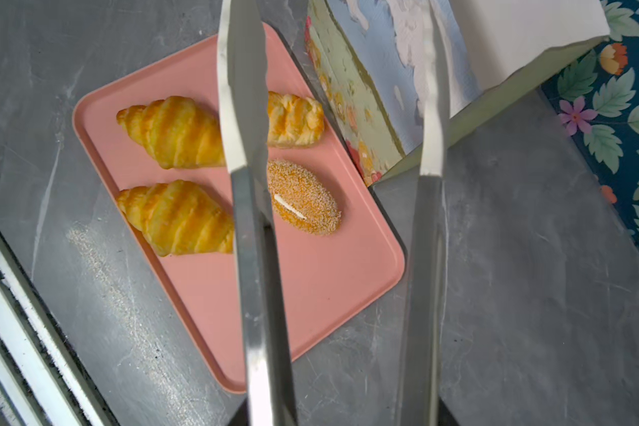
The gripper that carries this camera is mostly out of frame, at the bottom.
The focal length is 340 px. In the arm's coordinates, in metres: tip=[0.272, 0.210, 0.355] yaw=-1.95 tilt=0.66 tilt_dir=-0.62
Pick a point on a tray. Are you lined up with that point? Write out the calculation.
Tray: pixel (331, 280)
Going straight down, the gripper lands at: (336, 410)
Gap right in the image ≈ 0.058 m
Gap up in the image ≈ 0.032 m
Image right, in the arm's axes = (cos(yaw), sin(yaw)) = (cos(-1.95), sin(-1.95)) = (-0.370, -0.929)
Image up, in the arm's axes = (-sin(yaw), cos(yaw)) = (0.929, -0.370)
Move = gap right × image right + gap up × image up = 0.058 × (-0.370, -0.929) + 0.032 × (0.929, -0.370) = (0.008, -0.066) m
Goal = tip + move = (0.272, 0.210) + (0.008, -0.066) = (0.280, 0.144) m
Length of the move = √(0.008² + (-0.066)²) = 0.066 m
Lined up (within 0.02 m)? 0.066 ≥ 0.02, so no
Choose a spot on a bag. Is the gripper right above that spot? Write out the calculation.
Bag: pixel (383, 28)
Going straight down, the gripper lands at: (336, 410)
Gap right in the image ≈ 0.063 m
Gap up in the image ≈ 0.218 m
Image right, in the arm's axes = (cos(yaw), sin(yaw)) = (cos(-1.95), sin(-1.95)) = (-0.370, -0.929)
Image up, in the arm's axes = (-sin(yaw), cos(yaw)) = (0.929, -0.370)
Move = gap right × image right + gap up × image up = 0.063 × (-0.370, -0.929) + 0.218 × (0.929, -0.370) = (0.179, -0.139) m
Goal = tip + move = (0.272, 0.210) + (0.179, -0.139) = (0.451, 0.071) m
Length of the move = √(0.179² + (-0.139)²) = 0.227 m
Lined up (within 0.02 m)? 0.227 ≥ 0.02, so no
